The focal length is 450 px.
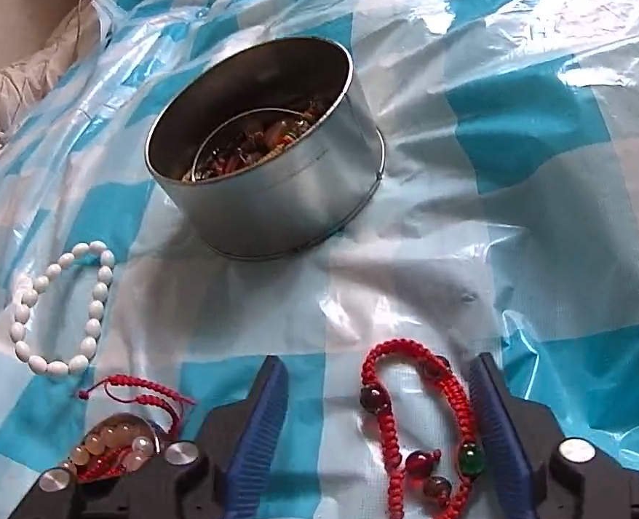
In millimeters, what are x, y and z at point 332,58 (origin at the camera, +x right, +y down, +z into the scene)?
(4, -89, 186)

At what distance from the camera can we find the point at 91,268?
0.702ft

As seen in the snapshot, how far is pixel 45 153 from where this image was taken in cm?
34.0

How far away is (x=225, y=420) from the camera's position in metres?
0.095

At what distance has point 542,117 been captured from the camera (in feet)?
0.433

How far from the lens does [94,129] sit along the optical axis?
0.329 m

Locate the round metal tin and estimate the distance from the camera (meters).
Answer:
(290, 200), 0.163 meters

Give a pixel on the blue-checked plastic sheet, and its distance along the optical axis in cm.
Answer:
(632, 178), 10.5 cm

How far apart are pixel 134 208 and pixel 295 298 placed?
0.412ft

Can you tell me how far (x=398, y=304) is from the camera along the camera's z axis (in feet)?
0.459

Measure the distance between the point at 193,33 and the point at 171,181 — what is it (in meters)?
0.300

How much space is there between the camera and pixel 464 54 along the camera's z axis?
18.2 cm

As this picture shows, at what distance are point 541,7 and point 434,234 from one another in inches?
5.33

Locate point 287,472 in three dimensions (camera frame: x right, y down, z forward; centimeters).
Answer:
(-1.1, 6.2, 12.1)

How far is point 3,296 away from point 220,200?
225 millimetres

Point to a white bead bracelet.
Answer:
[64, 309]

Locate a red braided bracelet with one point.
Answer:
(428, 455)

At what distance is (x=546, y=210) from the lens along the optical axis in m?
0.126

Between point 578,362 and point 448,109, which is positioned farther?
point 448,109

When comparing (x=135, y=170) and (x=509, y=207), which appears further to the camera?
(x=135, y=170)

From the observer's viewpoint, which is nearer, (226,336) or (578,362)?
(578,362)
